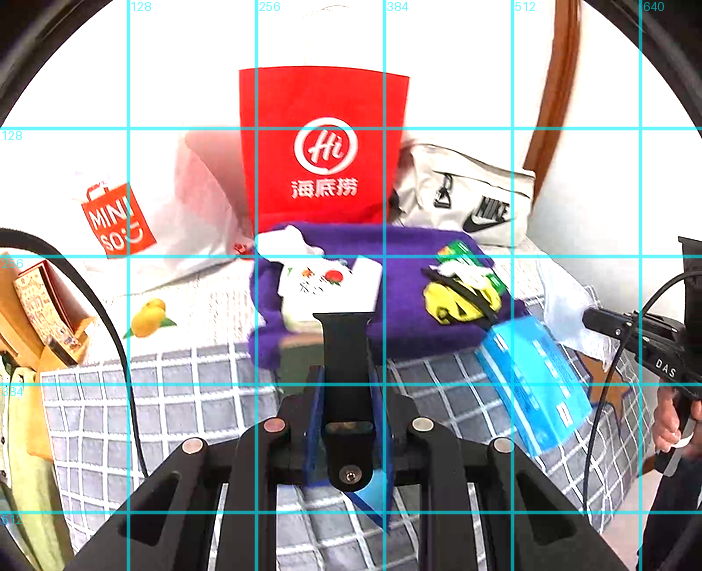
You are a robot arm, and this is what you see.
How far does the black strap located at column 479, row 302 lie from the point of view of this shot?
~31.7 centimetres
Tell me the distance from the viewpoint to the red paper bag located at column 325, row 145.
~31.9 centimetres
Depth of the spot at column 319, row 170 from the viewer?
~34.5 centimetres
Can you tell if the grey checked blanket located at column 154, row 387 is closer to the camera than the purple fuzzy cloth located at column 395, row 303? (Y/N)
Y
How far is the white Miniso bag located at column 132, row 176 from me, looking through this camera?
~18.6 centimetres
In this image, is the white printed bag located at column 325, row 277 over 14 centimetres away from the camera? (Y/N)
Y
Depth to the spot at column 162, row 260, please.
~27.9 centimetres
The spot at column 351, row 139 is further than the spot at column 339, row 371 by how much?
~19.5 centimetres
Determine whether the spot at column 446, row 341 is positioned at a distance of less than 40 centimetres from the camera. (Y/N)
Y
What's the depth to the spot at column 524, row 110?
~44.2 centimetres
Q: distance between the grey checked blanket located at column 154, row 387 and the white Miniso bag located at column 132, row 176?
~22.1 centimetres
